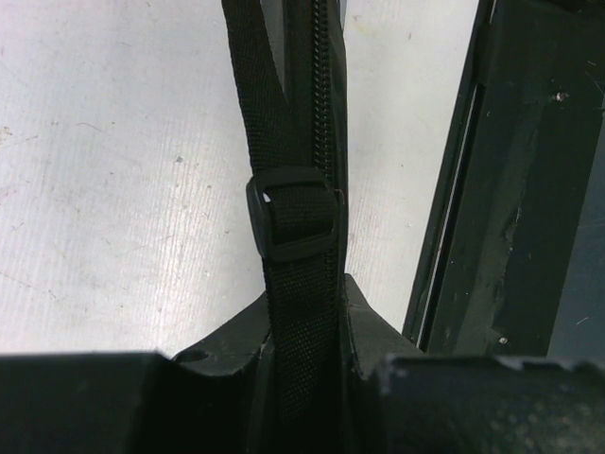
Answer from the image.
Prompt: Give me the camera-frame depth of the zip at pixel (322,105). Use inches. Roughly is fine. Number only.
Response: 4

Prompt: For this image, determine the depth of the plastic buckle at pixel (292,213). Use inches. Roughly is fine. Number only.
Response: 3

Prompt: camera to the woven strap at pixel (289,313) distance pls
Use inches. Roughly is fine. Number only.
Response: 3

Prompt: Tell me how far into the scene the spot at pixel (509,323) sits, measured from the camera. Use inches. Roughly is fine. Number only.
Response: 15

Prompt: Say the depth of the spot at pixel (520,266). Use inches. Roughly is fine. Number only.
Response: 15

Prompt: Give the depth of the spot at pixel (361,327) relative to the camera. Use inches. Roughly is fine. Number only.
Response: 4

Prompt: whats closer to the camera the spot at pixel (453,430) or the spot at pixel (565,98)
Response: spot at pixel (453,430)

